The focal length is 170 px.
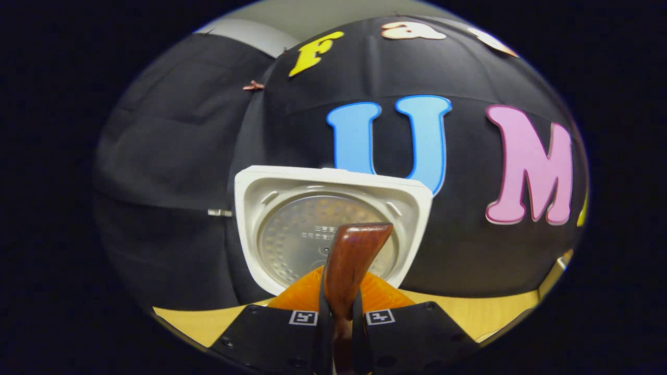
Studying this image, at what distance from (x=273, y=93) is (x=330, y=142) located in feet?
1.367

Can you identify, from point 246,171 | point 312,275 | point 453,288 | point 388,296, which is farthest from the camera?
point 453,288

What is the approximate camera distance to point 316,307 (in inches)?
2.91

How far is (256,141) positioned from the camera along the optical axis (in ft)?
1.944

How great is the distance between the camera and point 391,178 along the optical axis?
6.59 inches

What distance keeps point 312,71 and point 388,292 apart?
2.172 ft

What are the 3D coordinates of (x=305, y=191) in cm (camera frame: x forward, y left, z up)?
(16.3, 3.0, 0.1)

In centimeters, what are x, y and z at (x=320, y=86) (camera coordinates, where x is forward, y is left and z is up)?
(42.3, 4.7, 38.3)

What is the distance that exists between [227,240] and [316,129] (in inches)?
23.16

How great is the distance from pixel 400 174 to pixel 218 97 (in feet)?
2.528

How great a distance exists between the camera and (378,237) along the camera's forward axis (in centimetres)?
8.1

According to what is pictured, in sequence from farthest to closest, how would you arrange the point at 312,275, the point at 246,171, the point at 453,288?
the point at 453,288, the point at 246,171, the point at 312,275

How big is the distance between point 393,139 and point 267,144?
18.35 inches

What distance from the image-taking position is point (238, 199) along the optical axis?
153mm

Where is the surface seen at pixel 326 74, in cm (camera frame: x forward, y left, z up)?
(40.3, 2.8, 43.2)

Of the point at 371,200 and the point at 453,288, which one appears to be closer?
the point at 371,200

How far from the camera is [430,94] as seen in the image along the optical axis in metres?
0.271

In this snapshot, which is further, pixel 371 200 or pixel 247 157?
pixel 247 157

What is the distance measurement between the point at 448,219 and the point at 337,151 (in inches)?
13.29

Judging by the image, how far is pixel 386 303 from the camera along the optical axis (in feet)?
0.240

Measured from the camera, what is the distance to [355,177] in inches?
6.29

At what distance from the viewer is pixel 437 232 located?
0.329m
